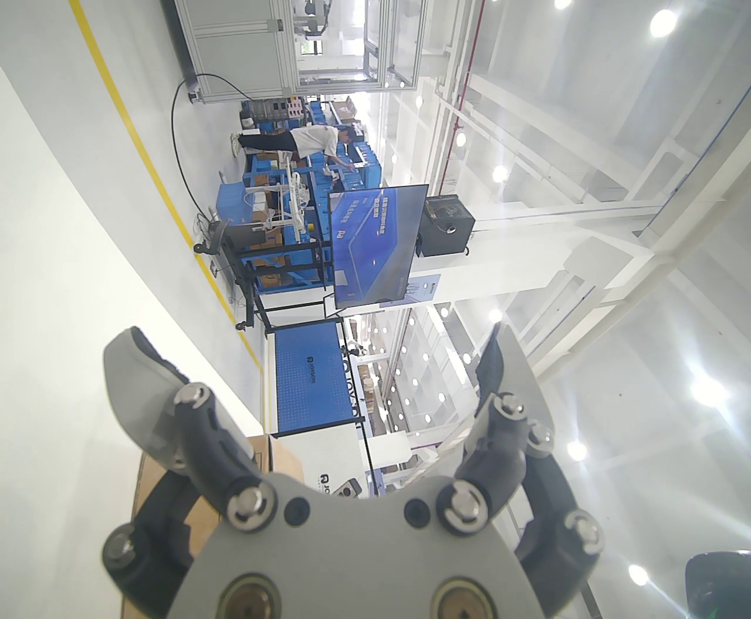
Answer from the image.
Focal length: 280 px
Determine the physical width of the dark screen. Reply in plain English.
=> Edge to edge, the dark screen spans 0.79 meters.
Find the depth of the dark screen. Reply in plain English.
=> The dark screen appears at a camera distance of 2.57 meters.
